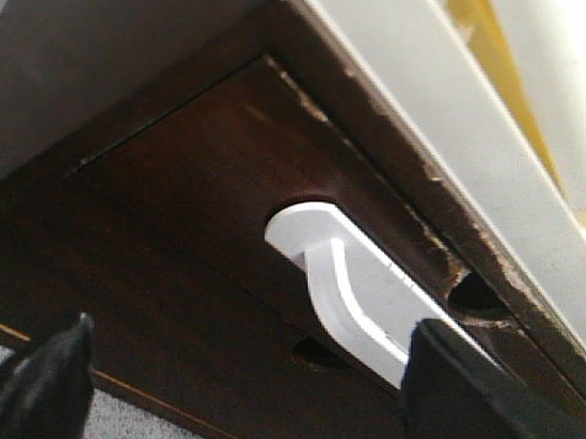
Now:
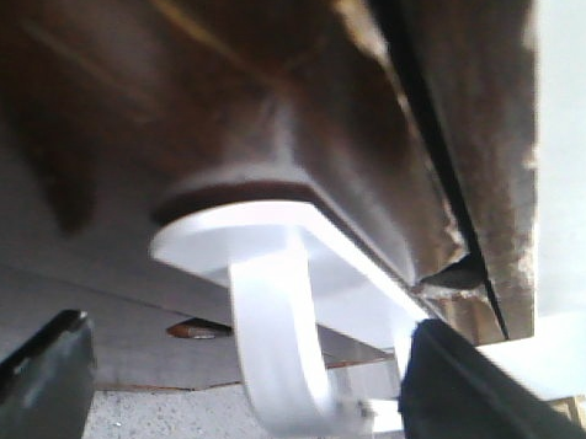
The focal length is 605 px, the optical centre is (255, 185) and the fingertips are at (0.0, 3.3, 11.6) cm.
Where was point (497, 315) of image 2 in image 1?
[551, 361]
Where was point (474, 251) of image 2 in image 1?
[465, 262]
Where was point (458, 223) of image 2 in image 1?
[433, 230]
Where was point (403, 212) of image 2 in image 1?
[386, 213]
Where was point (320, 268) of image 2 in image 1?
[357, 258]
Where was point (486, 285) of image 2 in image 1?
[511, 313]
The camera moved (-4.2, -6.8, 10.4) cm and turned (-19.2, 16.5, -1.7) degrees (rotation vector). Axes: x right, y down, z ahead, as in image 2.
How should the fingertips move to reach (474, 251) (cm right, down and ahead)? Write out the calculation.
Match in image 1: (465, 262)
Lens distortion: small
Corrected for the turn = (465, 262) rotated by (19.2, -16.5, 1.7) degrees = (284, 60)
Shift in y = 60 − 251 = -191 px
Pixels from centre = 60 − 185 = -125 px
Depth = (focal length × move down − pixels from centre × move ahead) / shift = (605 × (-6.8) − (-125) × 10.4) / (-191) = (-4114 − (-1300)) / (-191) = -2814 / (-191) = 14.7 cm
Right of the camera = (x − centre x) × depth / focal length = (474 − 255) × 14.7 / 605 = 5.3 cm
Down from the camera = (y − centre y) × depth / focal length = (251 − 185) × 14.7 / 605 = 1.6 cm
From the fingertips = (right, down, depth) − fingertips = (5.3, 1.6, 14.7) − (0.0, 3.3, 11.6) = (5.3, -1.7, 3.1) cm
Between the fingers? no
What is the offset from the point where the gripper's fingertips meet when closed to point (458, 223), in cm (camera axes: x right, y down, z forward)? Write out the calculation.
Match in image 1: (433, 230)
Lens distortion: small
Corrected for the turn = (433, 230) rotated by (19.2, -16.5, 1.7) degrees = (257, 27)
Shift in x = 257 − 458 = -201 px
Pixels from centre = 257 − 255 = 2 px
Depth = (focal length × move right − pixels from centre × move ahead) / shift = (605 × (-4.2) − 2 × 10.4) / (-201) = (-2541 − 20.8) / (-201) = -2561.8 / (-201) = 12.7 cm
Right of the camera = (x − centre x) × depth / focal length = (458 − 255) × 12.7 / 605 = 4.3 cm
Down from the camera = (y − centre y) × depth / focal length = (223 − 185) × 12.7 / 605 = 0.8 cm
From the fingertips = (right, down, depth) − fingertips = (4.3, 0.8, 12.7) − (0.0, 3.3, 11.6) = (4.3, -2.5, 1.1) cm
Between the fingers? no
